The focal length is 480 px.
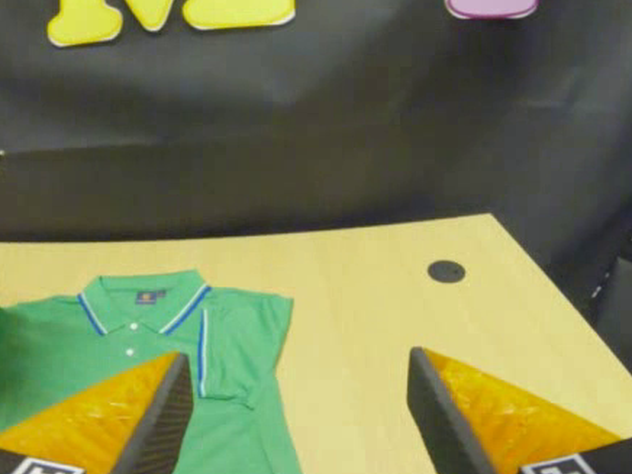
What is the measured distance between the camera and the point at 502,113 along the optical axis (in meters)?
0.676

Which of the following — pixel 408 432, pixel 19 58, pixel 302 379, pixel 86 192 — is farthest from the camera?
pixel 86 192

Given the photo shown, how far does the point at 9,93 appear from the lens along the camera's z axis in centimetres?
55.6

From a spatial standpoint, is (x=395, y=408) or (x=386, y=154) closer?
(x=395, y=408)

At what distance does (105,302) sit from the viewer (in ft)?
1.854

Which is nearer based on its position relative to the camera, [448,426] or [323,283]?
[448,426]

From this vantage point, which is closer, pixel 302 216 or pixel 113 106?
pixel 113 106

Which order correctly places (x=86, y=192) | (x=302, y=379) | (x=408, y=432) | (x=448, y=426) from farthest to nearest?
(x=86, y=192) → (x=302, y=379) → (x=408, y=432) → (x=448, y=426)

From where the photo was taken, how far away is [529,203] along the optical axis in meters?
0.777

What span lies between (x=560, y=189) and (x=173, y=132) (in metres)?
0.667

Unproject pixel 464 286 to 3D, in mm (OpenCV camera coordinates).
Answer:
(198, 79, 602)

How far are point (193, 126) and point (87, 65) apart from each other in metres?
0.187

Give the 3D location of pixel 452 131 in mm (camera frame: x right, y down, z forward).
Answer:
(215, -182, 687)

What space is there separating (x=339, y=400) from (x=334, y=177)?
397mm

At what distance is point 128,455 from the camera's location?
0.295 feet

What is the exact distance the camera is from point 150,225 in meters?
0.721

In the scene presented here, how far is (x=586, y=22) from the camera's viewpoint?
23.07 inches

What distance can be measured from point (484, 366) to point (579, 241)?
0.517 m

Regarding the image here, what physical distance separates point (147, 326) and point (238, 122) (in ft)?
1.114

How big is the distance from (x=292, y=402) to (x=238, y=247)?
33.4cm

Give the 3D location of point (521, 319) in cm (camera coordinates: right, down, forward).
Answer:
(25.1, 12.2, 53.0)

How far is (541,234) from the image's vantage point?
2.671 feet

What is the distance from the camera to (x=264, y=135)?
65.1 cm
